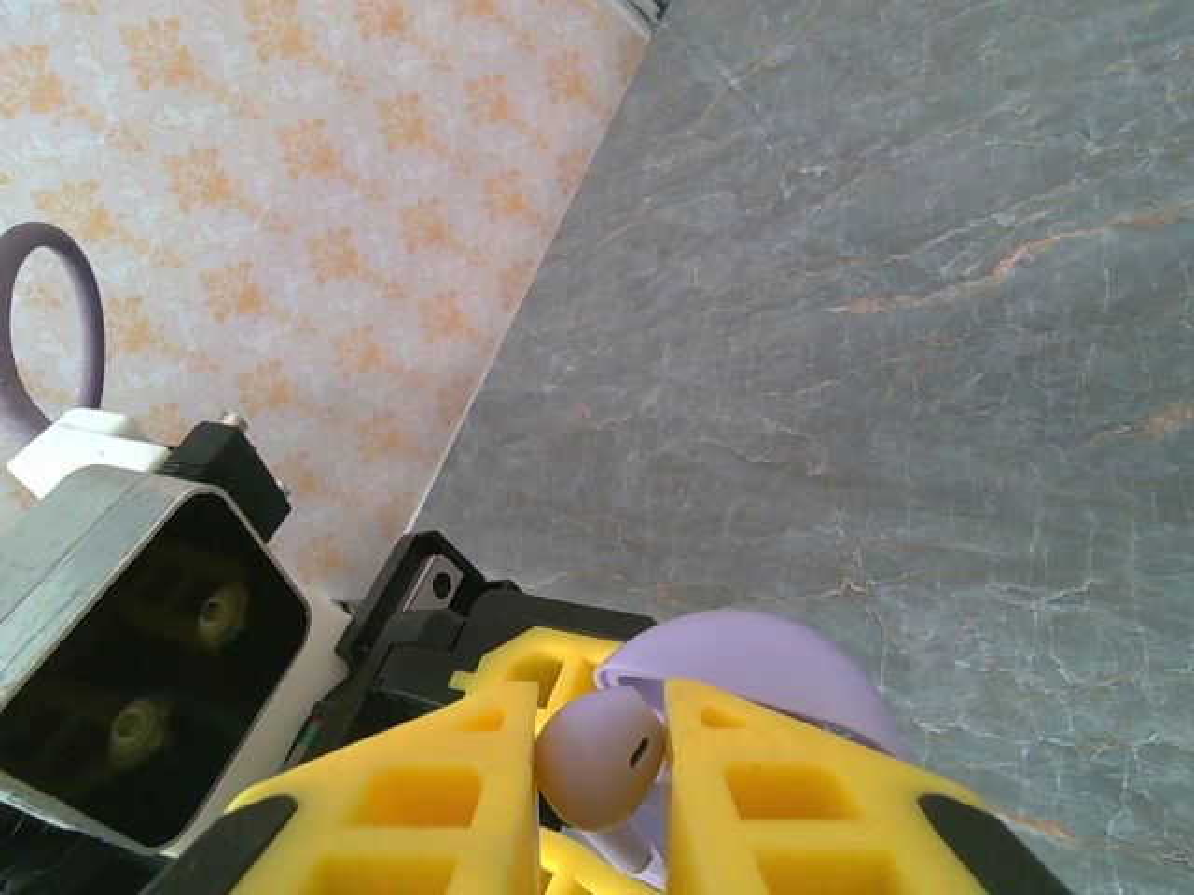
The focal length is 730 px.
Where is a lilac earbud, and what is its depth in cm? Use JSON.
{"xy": [601, 756], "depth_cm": 8.2}
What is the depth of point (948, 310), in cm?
38.4
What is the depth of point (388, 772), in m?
0.07
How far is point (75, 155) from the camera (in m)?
0.56
